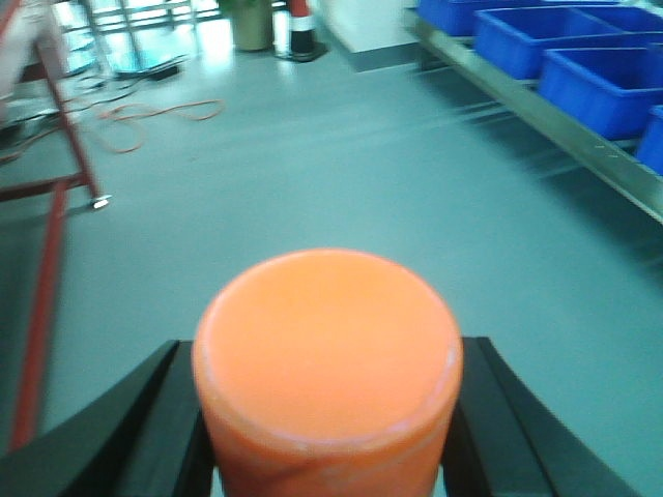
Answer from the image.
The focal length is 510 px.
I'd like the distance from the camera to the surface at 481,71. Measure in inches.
Approx. 76.4 inches

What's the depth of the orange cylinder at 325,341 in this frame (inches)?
Approx. 3.9 inches

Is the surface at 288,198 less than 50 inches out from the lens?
No

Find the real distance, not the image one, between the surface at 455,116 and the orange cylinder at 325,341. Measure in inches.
Approx. 92.0 inches

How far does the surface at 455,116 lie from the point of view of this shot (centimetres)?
Approx. 229.8 centimetres

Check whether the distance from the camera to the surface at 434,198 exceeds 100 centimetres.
Yes

